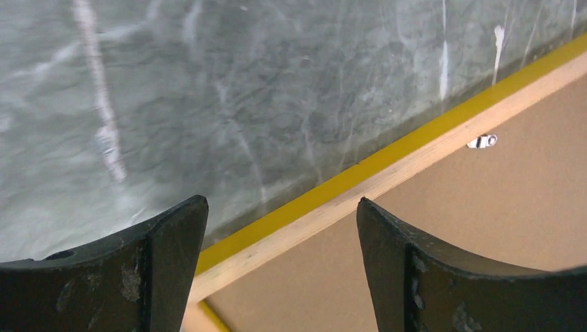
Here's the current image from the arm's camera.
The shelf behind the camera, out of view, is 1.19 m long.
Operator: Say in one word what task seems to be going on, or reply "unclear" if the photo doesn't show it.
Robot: Unclear
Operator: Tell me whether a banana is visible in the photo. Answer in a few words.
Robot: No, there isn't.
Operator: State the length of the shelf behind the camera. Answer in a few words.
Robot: 1.19 m
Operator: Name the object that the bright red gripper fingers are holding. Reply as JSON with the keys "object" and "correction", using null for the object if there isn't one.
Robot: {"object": null, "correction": "The gripper fingers are black, not bright red, and no object is visibly held between them."}
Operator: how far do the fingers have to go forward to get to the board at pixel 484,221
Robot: 3.3 centimeters
